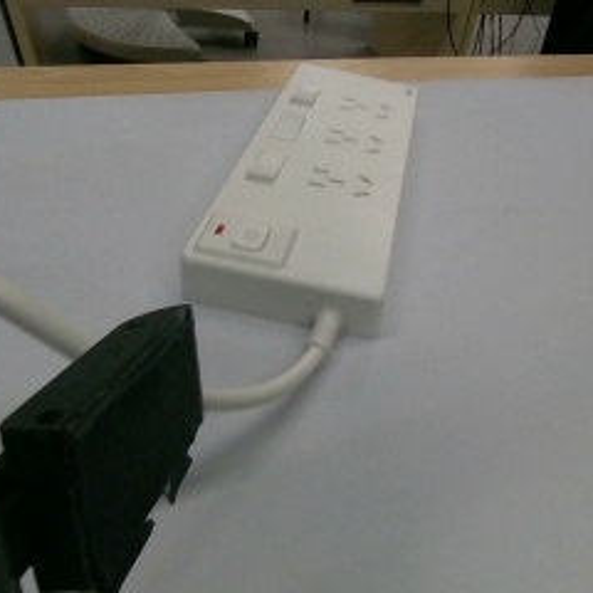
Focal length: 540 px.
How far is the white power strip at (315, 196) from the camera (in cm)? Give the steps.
Actual span ~ 8.4 cm
Opposite edges: (227, 179), (397, 213)
Span in pixels = sqrt((397 - 227)**2 + (213 - 179)**2) = 173 px
Depth = focal length * actual span / span in pixels = 540 * 8.4 / 173 = 26.2 cm
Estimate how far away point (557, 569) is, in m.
0.178
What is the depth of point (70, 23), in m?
1.693
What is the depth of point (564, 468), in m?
0.206
